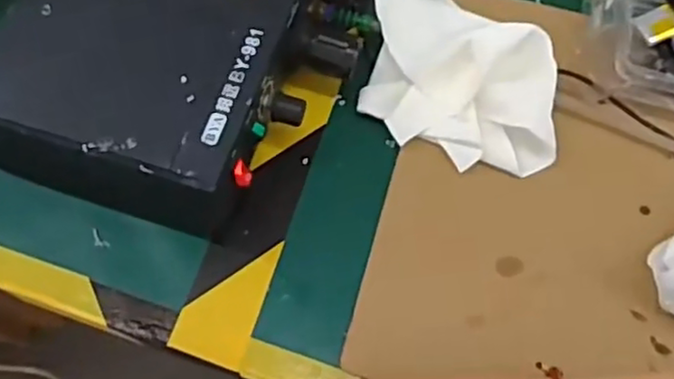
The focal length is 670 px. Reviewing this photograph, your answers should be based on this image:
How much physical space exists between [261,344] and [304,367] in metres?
0.026

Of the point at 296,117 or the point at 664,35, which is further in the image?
the point at 664,35

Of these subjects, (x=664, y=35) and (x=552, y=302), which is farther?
(x=664, y=35)

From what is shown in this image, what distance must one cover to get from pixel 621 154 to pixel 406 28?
0.142m

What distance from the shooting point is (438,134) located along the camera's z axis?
39.7 centimetres

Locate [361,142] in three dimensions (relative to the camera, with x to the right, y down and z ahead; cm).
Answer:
(1.3, -2.8, 40.3)

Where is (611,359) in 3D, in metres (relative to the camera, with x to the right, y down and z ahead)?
(0.135, 0.084, 0.359)

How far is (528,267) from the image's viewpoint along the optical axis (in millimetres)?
376

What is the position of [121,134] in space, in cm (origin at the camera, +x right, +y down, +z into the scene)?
(-10.8, -2.8, 32.7)

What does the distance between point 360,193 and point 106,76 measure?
156mm

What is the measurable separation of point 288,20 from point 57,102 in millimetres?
132

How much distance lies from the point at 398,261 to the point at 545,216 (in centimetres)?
8.6

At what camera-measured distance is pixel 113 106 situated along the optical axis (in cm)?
33.6

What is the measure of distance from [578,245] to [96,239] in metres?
0.265

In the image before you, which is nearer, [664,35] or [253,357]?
[253,357]

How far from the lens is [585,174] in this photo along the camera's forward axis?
399 mm

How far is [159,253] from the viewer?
36.7cm

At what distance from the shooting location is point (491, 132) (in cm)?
39.5

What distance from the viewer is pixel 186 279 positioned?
363 mm

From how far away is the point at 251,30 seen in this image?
359 mm

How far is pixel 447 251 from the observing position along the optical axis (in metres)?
0.377
